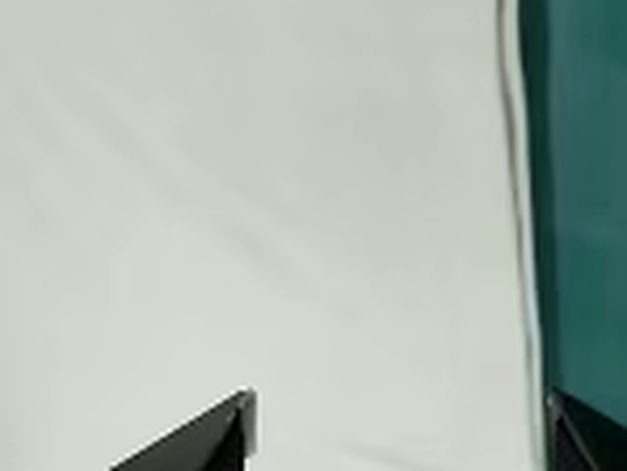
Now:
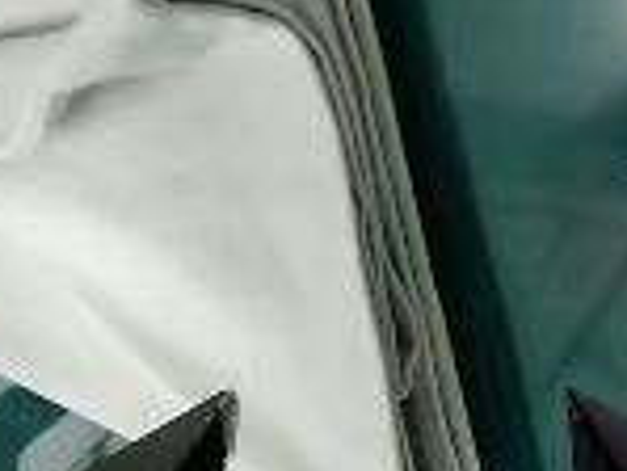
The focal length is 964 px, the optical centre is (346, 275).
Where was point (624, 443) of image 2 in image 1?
on the gripper
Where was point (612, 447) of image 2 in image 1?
on the gripper
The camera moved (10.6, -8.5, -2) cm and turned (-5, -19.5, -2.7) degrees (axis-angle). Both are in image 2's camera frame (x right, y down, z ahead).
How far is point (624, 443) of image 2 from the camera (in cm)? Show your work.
Same point in image 1: it moves with the camera, so can't triangulate
Depth ≈ 15.0 cm
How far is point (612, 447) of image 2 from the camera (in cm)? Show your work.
Same point in image 1: it moves with the camera, so can't triangulate
Depth ≈ 15.2 cm
